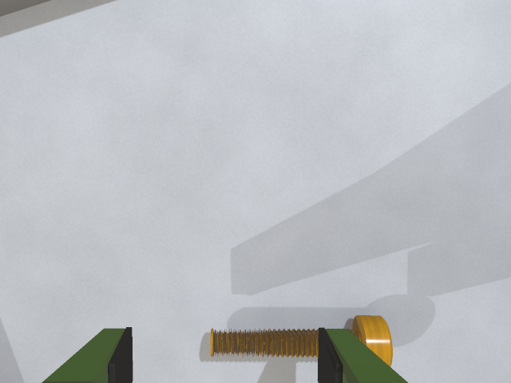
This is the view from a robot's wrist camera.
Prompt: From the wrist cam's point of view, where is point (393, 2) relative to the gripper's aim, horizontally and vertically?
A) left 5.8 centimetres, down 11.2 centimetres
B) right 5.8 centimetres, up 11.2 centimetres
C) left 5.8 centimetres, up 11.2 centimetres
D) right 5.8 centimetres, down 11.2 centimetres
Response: B

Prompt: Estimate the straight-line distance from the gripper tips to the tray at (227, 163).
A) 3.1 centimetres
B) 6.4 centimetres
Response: B

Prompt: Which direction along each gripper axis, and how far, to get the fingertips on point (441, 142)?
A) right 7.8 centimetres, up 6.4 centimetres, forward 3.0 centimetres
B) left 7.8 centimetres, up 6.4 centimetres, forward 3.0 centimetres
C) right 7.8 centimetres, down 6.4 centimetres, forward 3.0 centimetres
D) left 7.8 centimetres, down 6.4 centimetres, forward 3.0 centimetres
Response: A

